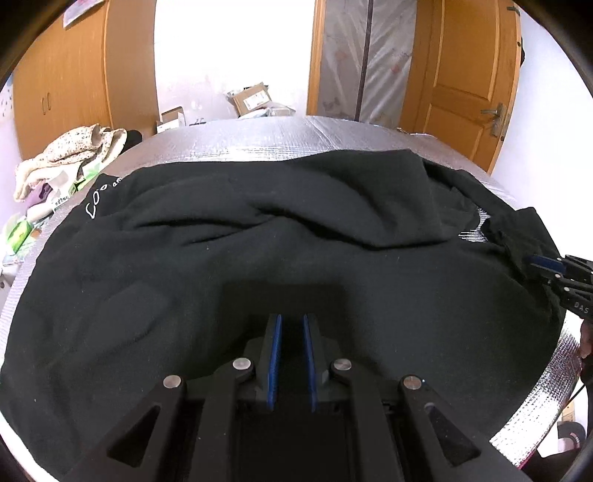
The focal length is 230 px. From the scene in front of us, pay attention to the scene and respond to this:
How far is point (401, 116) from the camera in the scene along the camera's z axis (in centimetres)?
141.8

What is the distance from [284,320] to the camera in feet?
0.389

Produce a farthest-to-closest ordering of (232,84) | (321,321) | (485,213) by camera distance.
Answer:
(232,84) > (485,213) > (321,321)

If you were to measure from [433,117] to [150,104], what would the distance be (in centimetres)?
172.9

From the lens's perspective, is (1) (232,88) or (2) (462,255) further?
(1) (232,88)

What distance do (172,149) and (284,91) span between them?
1.105m

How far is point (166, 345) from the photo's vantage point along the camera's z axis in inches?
4.11

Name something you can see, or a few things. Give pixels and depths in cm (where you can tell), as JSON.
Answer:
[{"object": "silver foil table", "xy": [278, 137], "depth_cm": 35.7}, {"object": "black garment", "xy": [297, 230], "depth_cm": 16.2}, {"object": "wooden door", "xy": [467, 93]}]

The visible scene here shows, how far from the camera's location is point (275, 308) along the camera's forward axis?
0.123 m

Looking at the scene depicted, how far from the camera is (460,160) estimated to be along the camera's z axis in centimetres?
43.2

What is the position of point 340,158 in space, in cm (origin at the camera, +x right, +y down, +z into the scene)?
(3.5, -7.5, 15.5)

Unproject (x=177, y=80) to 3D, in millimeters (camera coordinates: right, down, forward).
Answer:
(-694, -1064, 905)

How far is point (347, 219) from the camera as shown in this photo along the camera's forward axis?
157 mm

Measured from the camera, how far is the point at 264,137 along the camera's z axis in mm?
356

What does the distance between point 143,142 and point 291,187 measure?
487mm

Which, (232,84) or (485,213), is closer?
(485,213)

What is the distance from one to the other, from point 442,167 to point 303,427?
0.362 meters

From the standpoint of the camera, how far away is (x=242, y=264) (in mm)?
144
